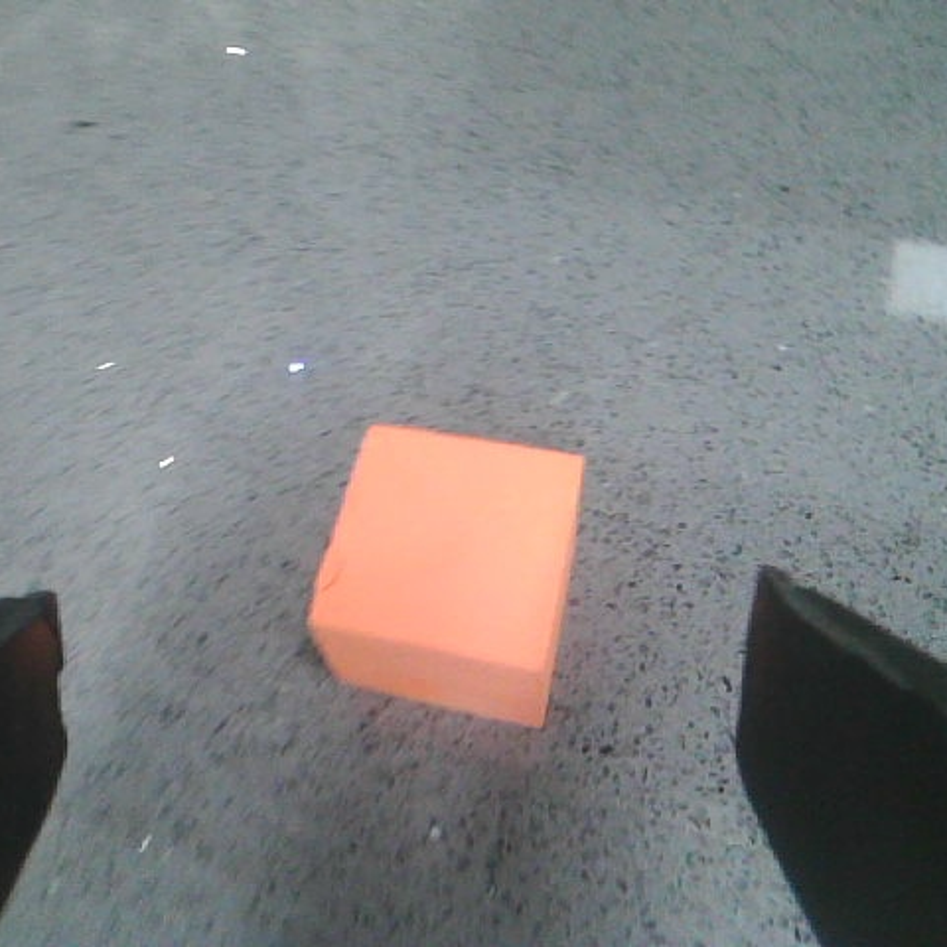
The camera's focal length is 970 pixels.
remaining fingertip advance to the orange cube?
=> Around 12.0 centimeters forward.
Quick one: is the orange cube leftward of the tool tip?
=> No
